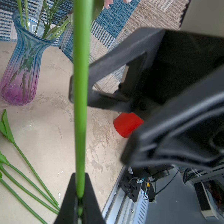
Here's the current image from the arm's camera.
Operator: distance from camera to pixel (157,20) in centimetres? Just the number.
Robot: 62.6
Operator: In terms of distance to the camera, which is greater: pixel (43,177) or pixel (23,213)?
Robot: pixel (43,177)
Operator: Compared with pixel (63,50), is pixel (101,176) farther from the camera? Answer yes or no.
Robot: No
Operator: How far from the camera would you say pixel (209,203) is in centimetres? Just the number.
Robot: 68.3
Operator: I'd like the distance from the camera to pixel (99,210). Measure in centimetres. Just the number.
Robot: 6.8
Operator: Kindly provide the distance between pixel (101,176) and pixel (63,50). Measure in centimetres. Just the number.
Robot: 80.5
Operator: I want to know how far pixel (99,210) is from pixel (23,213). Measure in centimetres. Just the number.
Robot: 27.3
